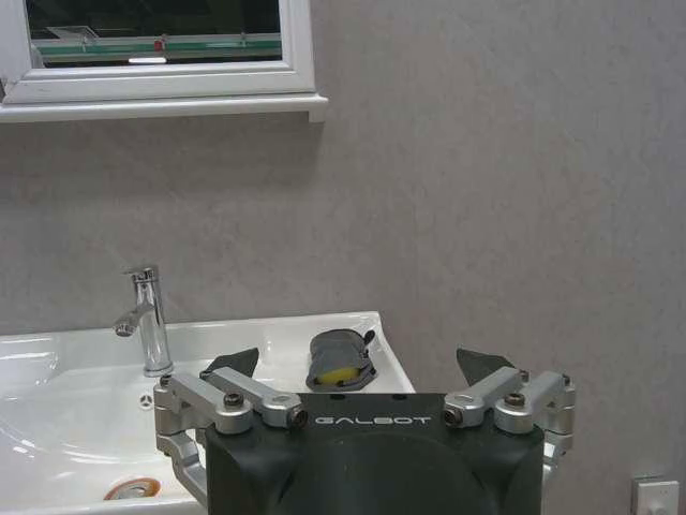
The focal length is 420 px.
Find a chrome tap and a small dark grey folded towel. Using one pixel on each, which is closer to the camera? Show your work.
Chrome tap: pixel (149, 320), depth ≈ 70.4 cm
Small dark grey folded towel: pixel (340, 361), depth ≈ 63.0 cm
Compare the depths: 63.0 < 70.4
Answer: small dark grey folded towel
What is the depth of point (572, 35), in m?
0.80
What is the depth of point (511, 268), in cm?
83.8
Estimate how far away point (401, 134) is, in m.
0.79
